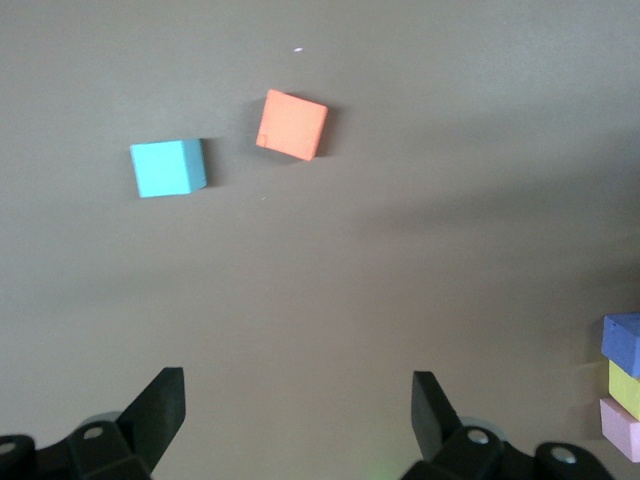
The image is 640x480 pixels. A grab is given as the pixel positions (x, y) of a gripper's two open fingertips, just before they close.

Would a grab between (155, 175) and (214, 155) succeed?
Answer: No

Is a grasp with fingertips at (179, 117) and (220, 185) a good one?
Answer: No

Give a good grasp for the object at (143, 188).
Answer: [[152, 136], [189, 196]]

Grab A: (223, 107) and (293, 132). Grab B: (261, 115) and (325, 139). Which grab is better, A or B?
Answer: B

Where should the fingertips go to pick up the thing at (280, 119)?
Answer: [[258, 114], [328, 137]]

